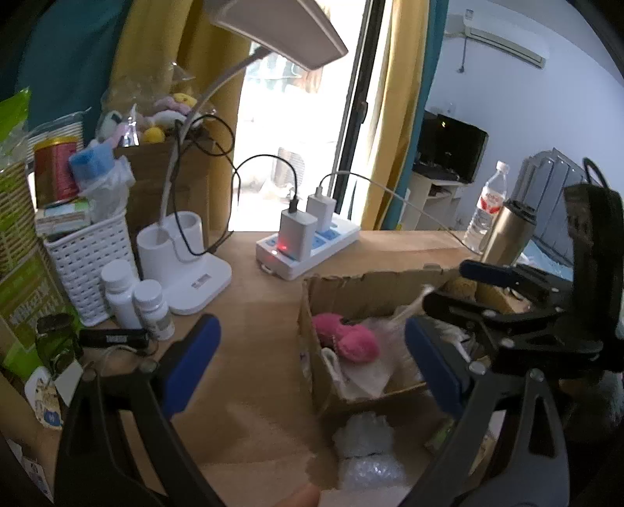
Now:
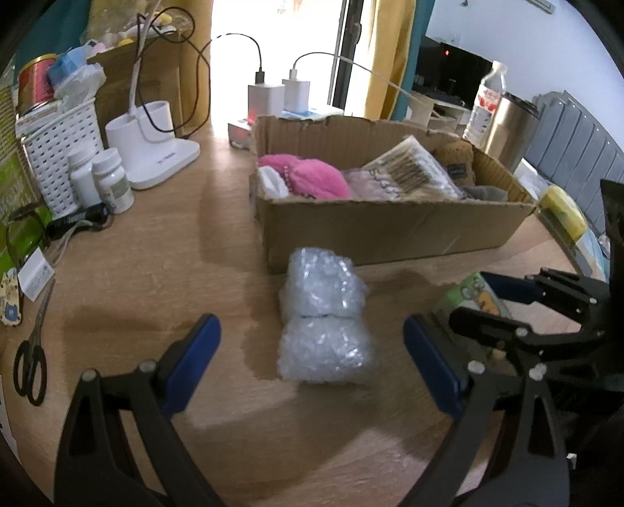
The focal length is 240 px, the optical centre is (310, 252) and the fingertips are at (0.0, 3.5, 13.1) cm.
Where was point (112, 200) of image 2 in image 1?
[156, 331]
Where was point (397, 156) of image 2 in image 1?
[419, 310]
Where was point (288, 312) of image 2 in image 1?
[345, 453]
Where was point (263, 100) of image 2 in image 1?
[298, 235]
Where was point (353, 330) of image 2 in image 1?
[389, 461]
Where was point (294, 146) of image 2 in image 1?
[331, 299]
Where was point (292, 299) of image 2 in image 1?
[350, 449]
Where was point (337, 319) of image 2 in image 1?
[379, 455]
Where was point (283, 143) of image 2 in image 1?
[322, 297]
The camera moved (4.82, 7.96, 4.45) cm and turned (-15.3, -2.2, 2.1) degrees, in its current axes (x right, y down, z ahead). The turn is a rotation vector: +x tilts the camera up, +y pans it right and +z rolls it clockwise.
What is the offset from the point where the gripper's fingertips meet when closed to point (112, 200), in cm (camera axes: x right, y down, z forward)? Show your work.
Same point in image 1: (156, 331)
Lens distortion: too large to triangulate
Depth: about 16.9 cm
Right of the camera: about -19.2 cm
Down from the camera: about -5.0 cm
From the fingertips = (right, down, depth) - fingertips = (-19.2, -5.0, 16.9) - (0.0, 3.5, 13.1) = (-19.2, -8.5, 3.8) cm
Would the fingertips close on that exact spot? no
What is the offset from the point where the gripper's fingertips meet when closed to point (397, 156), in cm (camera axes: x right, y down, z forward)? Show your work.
Same point in image 1: (419, 310)
Lens distortion: too large to triangulate
Depth: about 18.3 cm
Right of the camera: about 7.5 cm
Down from the camera: about -8.2 cm
From the fingertips = (right, down, depth) - fingertips = (7.5, -8.2, 18.3) - (0.0, 3.5, 13.1) = (7.5, -11.7, 5.2) cm
Would the fingertips close on that exact spot? no
